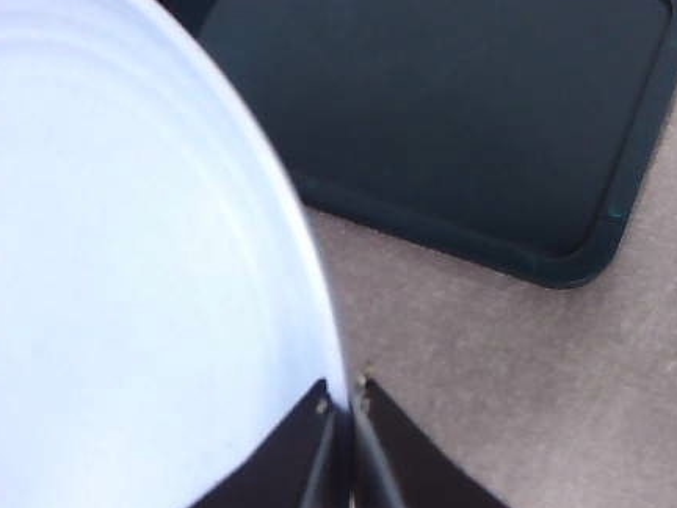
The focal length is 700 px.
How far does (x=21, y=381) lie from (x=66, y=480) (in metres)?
0.027

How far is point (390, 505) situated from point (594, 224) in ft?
0.816

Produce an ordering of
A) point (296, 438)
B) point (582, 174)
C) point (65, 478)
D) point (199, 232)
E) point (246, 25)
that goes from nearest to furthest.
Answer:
point (296, 438) → point (199, 232) → point (65, 478) → point (582, 174) → point (246, 25)

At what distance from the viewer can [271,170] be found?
125 mm

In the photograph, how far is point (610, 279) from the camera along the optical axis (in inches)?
12.04

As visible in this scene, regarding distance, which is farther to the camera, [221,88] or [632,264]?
[632,264]

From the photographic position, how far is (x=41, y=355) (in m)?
0.174

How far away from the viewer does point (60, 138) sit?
0.159 m

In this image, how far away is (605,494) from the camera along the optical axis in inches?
11.10

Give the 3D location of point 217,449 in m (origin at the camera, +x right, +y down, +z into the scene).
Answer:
(-0.027, 0.044, 0.159)

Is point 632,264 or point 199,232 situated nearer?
point 199,232

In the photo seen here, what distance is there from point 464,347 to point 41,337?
0.187 m

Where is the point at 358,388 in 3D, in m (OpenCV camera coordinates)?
(0.003, 0.024, 0.125)

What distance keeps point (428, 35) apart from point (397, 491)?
0.301m

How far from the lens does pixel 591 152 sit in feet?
1.051

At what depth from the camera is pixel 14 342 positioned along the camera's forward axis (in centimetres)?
17.6

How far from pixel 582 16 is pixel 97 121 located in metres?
0.265

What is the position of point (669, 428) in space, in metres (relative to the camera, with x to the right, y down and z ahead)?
(0.134, 0.071, 0.285)

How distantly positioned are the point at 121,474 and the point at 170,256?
0.184ft

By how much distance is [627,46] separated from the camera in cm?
33.2

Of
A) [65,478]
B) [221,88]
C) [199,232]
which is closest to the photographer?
[221,88]

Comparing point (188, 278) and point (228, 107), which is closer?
point (228, 107)

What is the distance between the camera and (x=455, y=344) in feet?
1.014
